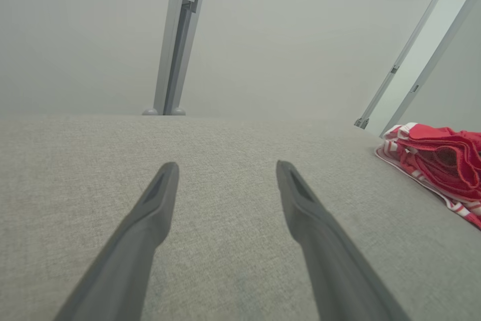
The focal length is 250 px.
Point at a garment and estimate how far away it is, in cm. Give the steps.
Pixel: (430, 152)
Edges: (434, 192), (475, 132)
Size in pixels = √((475 - 434)² + (192 - 132)²) = 73 px
Physical size ≈ 9.3 cm
Depth = focal length · physical size / size in pixels = 250 · 9.3 / 73 = 31.8 cm
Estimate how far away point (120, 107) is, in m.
0.553
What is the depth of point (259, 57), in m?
0.689
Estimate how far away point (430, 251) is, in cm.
21.5
